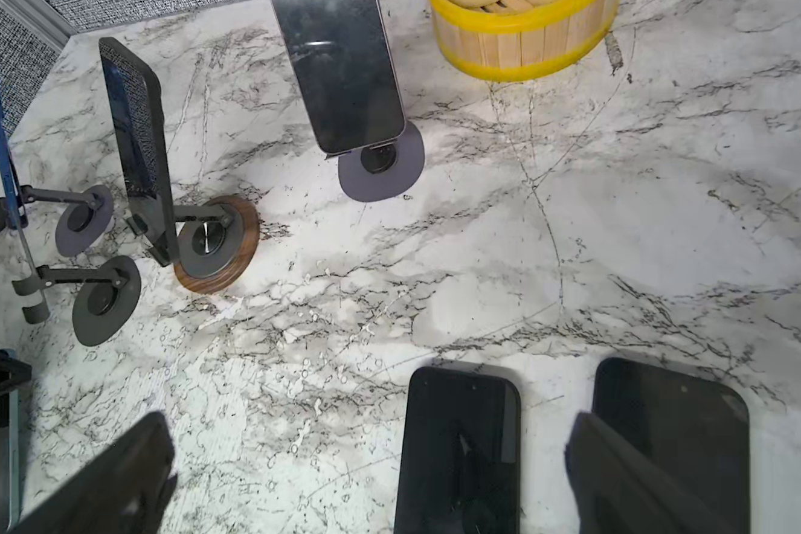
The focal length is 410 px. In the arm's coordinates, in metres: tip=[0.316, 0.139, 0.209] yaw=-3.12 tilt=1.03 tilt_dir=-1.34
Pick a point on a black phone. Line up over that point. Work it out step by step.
Black phone: pixel (132, 83)
Spot straight below the gripper: (474, 457)
Gap right in the image ≈ -0.175 m
Gap up in the image ≈ 0.192 m
Image right, in the arm's axes = (cos(yaw), sin(yaw)) = (cos(-3.12), sin(-3.12)) = (-1.000, -0.022)
Image up, in the arm's axes = (-sin(yaw), cos(yaw)) = (0.022, -1.000)
Move = gap right × image right + gap up × image up = -0.175 × (-1.000, -0.022) + 0.192 × (0.022, -1.000) = (0.179, -0.188) m
Goal = tip + move = (0.316, 0.139) + (0.179, -0.188) = (0.495, -0.049) m
Distance to move = √(0.179² + (-0.188)²) = 0.260 m
Already lined up (within 0.02 m)? 0.260 ≥ 0.02, so no
